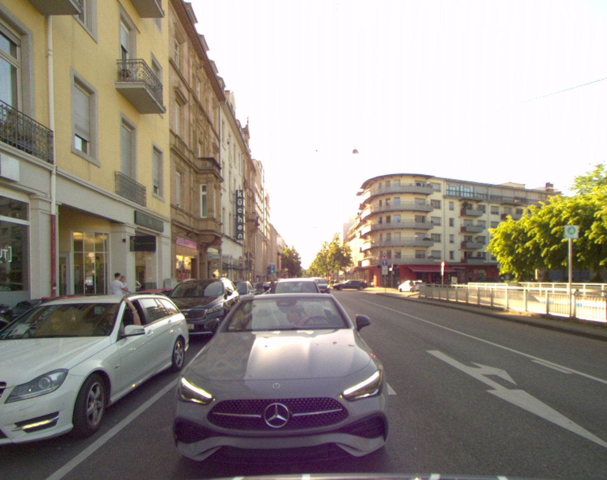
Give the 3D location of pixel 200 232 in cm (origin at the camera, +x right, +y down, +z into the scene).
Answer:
(-633, -39, 2374)

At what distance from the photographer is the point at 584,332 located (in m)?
10.8

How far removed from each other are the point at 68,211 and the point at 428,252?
58.2 meters

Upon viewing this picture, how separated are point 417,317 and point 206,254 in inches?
600

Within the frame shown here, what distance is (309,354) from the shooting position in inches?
143

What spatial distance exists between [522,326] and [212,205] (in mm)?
18061

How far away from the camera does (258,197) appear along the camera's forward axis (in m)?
57.3

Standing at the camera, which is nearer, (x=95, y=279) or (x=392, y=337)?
(x=392, y=337)

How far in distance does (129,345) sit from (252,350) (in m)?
1.91

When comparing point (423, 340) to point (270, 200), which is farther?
point (270, 200)

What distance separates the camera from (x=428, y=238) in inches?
2412

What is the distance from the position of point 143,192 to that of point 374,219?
173 ft

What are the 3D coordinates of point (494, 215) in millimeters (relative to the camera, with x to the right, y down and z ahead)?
(34536, -4086, 69675)

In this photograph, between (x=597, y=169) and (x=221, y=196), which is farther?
(x=597, y=169)

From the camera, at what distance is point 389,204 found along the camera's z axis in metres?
61.2

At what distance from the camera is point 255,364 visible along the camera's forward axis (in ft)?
11.0

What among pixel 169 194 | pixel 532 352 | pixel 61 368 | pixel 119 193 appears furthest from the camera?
pixel 169 194

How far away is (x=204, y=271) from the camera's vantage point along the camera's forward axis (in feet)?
83.8

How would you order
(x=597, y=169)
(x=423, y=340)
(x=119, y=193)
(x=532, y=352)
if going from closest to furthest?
(x=532, y=352) < (x=423, y=340) < (x=119, y=193) < (x=597, y=169)

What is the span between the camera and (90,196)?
12.3m

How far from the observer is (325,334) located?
5.31m

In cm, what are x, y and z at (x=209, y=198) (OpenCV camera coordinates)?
(-584, -248, 2424)

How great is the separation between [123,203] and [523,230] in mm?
30234
